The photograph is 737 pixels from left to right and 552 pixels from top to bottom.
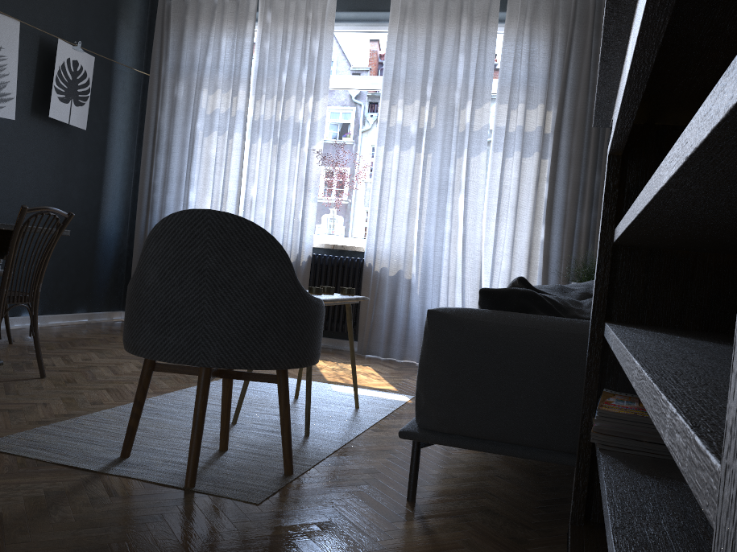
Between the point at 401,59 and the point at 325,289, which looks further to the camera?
the point at 401,59

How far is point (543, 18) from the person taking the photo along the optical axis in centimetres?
517

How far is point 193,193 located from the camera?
236 inches

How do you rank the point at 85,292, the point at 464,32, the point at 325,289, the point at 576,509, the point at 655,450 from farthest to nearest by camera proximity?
the point at 85,292 → the point at 464,32 → the point at 325,289 → the point at 576,509 → the point at 655,450

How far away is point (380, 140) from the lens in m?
5.49

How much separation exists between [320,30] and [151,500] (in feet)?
14.9

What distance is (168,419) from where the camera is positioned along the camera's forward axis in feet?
9.41

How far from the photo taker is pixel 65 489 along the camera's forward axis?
198cm

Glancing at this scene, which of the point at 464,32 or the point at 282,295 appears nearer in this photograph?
the point at 282,295

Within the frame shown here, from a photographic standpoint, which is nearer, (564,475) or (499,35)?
(564,475)

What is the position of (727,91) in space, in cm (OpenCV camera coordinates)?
(22, -11, 44)

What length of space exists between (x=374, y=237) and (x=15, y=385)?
290 cm

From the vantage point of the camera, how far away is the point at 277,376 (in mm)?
2287

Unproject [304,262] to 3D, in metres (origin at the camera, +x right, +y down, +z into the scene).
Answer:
(-0.51, -0.10, 5.64)

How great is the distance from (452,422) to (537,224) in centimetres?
331

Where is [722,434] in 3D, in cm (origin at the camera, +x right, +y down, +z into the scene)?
(22, 10, 44)

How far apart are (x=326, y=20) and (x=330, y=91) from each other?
62 cm

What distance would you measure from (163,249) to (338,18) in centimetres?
441

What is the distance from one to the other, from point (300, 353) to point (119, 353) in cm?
260

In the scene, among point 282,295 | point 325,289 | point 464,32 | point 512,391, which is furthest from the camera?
point 464,32

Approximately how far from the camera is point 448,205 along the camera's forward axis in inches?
210

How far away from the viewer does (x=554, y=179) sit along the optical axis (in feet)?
16.7

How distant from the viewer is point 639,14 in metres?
0.96
